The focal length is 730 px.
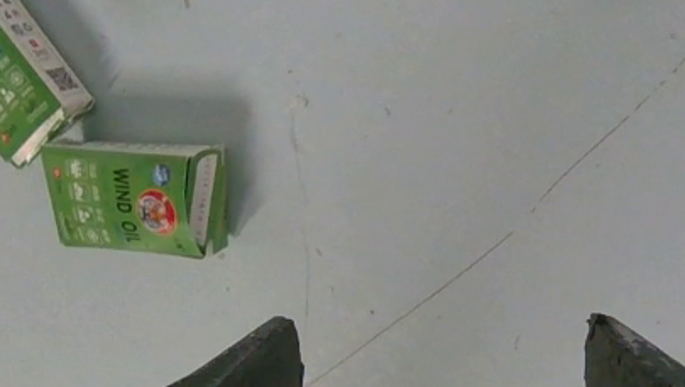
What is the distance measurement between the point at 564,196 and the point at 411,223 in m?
0.05

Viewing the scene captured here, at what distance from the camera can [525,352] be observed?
8.63 inches

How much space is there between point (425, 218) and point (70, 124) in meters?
0.12

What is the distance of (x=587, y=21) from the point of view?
187 mm

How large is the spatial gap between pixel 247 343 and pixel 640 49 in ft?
0.41

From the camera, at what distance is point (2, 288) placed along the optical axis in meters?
0.31

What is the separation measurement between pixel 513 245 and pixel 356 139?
0.188 feet

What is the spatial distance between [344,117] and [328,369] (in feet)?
0.29

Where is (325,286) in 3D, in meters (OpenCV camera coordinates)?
(-0.005, 0.031, 0.243)

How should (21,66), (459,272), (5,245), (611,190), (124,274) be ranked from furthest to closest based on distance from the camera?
(5,245) > (124,274) > (21,66) > (459,272) > (611,190)

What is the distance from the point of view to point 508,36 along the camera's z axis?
7.75 inches

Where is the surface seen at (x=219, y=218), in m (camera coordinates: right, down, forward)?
(-0.039, 0.009, 0.242)

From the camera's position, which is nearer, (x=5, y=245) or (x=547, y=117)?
(x=547, y=117)

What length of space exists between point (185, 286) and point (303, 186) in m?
0.06

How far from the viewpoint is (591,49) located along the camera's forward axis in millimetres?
188

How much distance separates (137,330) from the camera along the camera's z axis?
283 mm

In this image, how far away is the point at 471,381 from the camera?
230 millimetres

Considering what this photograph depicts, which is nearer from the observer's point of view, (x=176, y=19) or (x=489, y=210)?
(x=489, y=210)

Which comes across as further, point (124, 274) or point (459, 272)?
point (124, 274)

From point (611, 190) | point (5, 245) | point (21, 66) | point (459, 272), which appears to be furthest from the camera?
point (5, 245)

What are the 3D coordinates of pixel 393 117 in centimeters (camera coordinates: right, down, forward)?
(1.6, -2.2, 21.7)

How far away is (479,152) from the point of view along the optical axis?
0.685ft

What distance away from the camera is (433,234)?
22.2 cm
